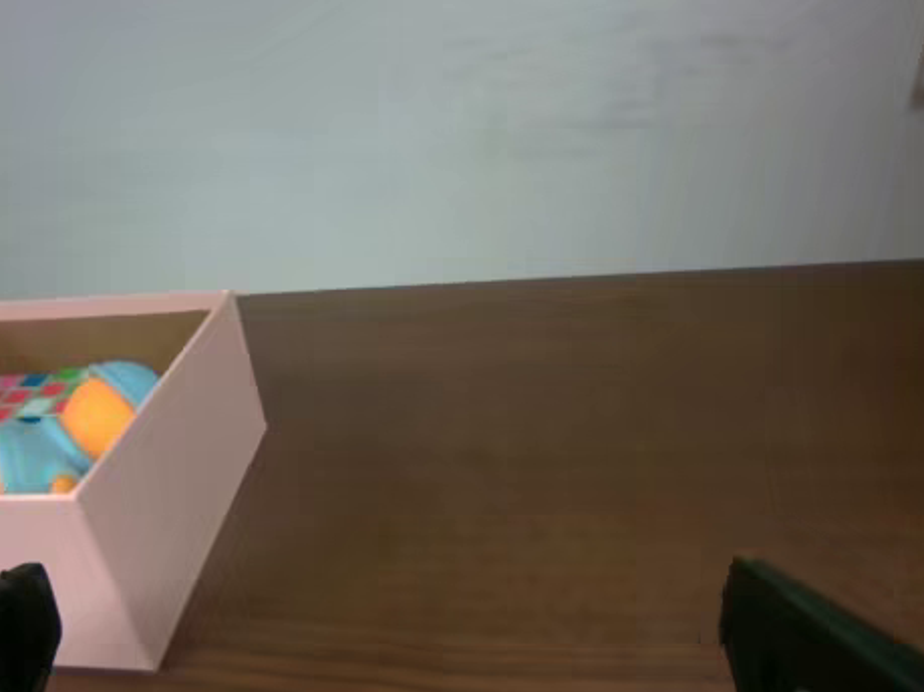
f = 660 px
[request] Give the straight-line distance between the yellow toy and the tool tip. Report lengths in metres.
[reply] about 0.235m
[request] Give the straight-line distance between the blue cap at pixel (x=125, y=375) and the tool tip. Report lengths in metres.
[reply] about 0.249m
